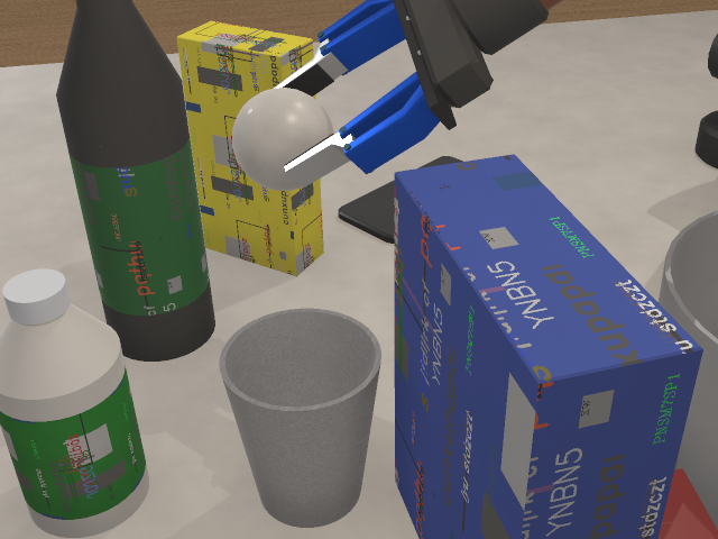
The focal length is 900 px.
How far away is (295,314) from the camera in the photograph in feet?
1.644

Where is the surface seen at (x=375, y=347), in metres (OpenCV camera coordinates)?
(0.009, 0.041, 0.472)

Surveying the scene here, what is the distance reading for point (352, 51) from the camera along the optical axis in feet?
1.911

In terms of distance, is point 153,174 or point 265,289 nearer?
point 153,174

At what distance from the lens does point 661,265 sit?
0.708 meters

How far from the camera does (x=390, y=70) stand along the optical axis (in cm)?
107.4

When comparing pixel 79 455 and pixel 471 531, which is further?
pixel 79 455

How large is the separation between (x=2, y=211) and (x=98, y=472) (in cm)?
40.9

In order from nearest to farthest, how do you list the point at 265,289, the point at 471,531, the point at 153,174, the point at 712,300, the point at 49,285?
the point at 471,531
the point at 49,285
the point at 153,174
the point at 712,300
the point at 265,289

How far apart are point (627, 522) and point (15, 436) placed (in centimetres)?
30.3

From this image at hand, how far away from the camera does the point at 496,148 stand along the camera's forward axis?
889 mm

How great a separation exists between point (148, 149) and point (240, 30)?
0.517 feet

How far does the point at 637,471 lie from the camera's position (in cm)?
32.6

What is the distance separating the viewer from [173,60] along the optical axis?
1120 millimetres

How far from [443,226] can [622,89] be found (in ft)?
2.344

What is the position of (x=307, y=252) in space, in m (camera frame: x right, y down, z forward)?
(-0.041, -0.014, 0.711)

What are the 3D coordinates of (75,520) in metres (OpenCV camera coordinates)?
(-0.154, 0.137, 0.487)

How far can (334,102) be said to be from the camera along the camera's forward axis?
3.266 feet

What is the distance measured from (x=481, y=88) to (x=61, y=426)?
0.960ft

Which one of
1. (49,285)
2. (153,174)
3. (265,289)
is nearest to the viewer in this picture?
(49,285)

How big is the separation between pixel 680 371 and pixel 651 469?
0.152 ft

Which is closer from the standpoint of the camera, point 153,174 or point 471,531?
point 471,531

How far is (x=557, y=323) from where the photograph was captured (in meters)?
0.313
